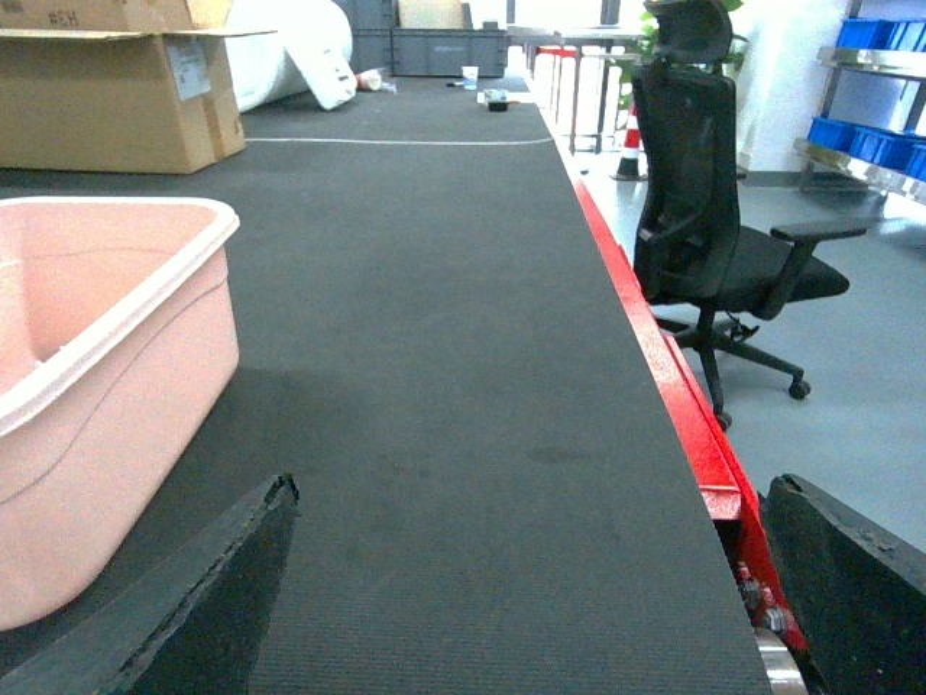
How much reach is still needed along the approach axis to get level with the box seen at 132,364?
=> Estimated 8.5 in.
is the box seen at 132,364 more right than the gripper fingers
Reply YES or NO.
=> NO
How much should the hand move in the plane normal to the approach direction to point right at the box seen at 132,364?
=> It's 8.4 in to the left and 4.1 in down in the gripper's frame.
